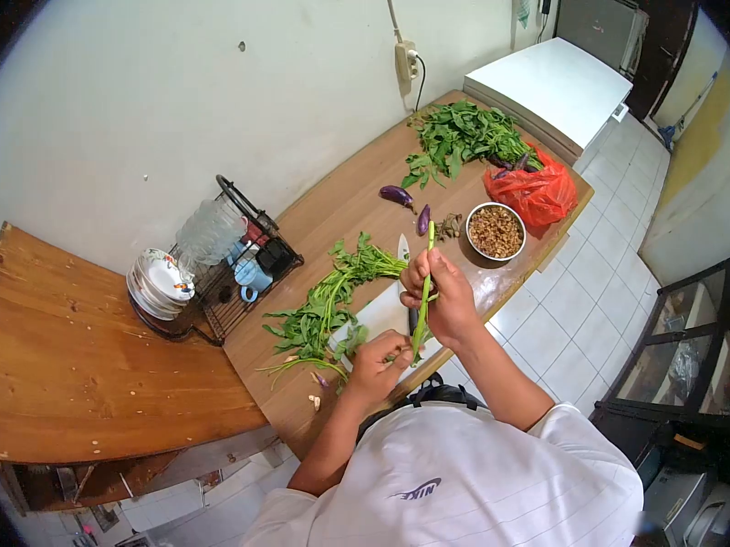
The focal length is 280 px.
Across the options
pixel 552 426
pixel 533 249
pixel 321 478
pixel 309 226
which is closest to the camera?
pixel 552 426

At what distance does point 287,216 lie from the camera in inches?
38.39

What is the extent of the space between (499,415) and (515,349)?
117.0cm

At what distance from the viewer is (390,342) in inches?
15.10

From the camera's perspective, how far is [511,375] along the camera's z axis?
1.111 feet

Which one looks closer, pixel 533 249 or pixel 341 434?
pixel 341 434

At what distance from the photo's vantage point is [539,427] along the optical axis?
301mm

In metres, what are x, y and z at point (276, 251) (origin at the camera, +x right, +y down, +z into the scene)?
(-0.265, -0.066, 0.812)

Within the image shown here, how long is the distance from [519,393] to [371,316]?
0.495 m

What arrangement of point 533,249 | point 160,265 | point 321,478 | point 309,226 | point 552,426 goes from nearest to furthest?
point 552,426, point 321,478, point 160,265, point 533,249, point 309,226

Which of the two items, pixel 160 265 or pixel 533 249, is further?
pixel 533 249

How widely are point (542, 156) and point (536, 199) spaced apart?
21.9 centimetres

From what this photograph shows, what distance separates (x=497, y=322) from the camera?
1.393 metres

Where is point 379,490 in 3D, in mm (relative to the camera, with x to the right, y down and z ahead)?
(15, 244, 246)

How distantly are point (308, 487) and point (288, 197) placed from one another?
2.841ft

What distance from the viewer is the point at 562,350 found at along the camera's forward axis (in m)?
1.248

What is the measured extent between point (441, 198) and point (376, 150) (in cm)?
31.3

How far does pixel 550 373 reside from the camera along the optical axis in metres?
1.232

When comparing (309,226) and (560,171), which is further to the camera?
(309,226)

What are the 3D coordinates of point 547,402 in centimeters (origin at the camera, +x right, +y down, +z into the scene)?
(28.7, 20.0, 33.8)

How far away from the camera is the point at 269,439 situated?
1.210 m

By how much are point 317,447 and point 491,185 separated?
2.828 feet

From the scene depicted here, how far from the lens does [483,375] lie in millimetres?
346
